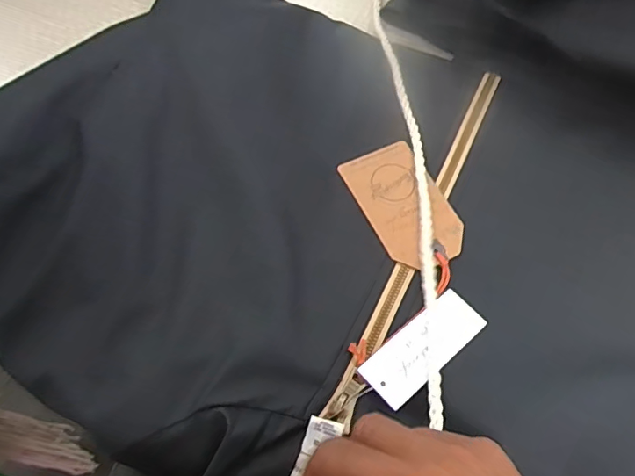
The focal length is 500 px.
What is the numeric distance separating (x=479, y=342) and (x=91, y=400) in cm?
23.0

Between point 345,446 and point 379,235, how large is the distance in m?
0.16

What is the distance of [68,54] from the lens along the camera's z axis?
362mm

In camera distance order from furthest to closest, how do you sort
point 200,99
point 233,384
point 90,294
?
point 200,99
point 90,294
point 233,384

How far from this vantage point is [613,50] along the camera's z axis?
0.34m

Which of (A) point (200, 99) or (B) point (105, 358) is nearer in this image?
(B) point (105, 358)

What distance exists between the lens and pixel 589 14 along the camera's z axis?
334 mm

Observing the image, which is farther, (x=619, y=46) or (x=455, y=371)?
(x=619, y=46)

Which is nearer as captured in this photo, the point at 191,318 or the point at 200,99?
the point at 191,318

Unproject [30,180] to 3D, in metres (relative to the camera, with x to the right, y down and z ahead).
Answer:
(-0.173, -0.035, 0.320)

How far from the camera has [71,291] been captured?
1.042 feet

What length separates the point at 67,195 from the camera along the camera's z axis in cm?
32.3

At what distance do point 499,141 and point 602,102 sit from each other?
0.286ft

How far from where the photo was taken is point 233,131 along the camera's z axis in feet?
1.19

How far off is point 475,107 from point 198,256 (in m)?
0.23

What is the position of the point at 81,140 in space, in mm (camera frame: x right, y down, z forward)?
(-148, -61, 330)

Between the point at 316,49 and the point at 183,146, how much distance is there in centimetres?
14.2

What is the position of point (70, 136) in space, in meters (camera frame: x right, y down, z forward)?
(-0.155, -0.064, 0.331)

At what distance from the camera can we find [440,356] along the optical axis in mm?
296

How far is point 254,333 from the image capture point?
11.85 inches

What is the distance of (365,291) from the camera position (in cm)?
32.6

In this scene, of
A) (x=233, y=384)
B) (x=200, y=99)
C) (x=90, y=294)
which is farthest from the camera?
(x=200, y=99)

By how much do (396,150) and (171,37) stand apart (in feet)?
0.59
